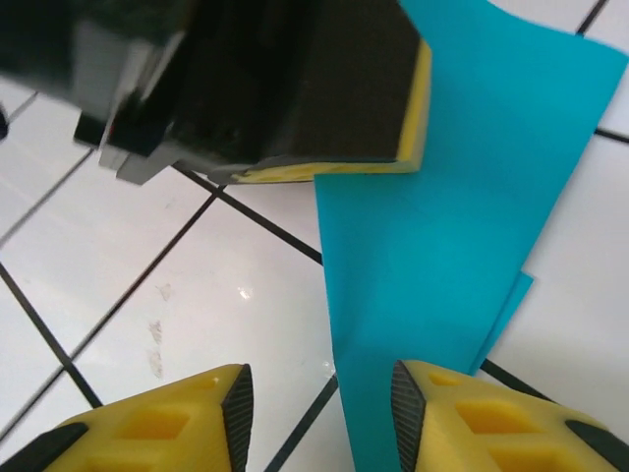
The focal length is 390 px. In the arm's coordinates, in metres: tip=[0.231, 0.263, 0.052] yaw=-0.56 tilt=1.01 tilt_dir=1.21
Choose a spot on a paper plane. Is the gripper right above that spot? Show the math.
Paper plane: at (442, 197)
Going straight down, the gripper lands at: (360, 403)
Offset right in the picture ≈ 0.038 m
Offset up in the picture ≈ 0.073 m
Picture right, in the arm's axes = (cos(yaw), sin(yaw)) = (cos(-0.56), sin(-0.56)) = (0.847, -0.531)
Picture up, in the arm's axes = (-sin(yaw), cos(yaw)) = (0.531, 0.847)
Move = offset right × picture right + offset up × picture up = 0.038 × (0.847, -0.531) + 0.073 × (0.531, 0.847) = (0.071, 0.042) m
Goal = tip + move = (0.231, 0.263) + (0.071, 0.042) = (0.302, 0.305) m
Distance to move = √(0.071² + 0.042²) = 0.082 m
Lined up (within 0.02 m)? 0.082 ≥ 0.02, so no
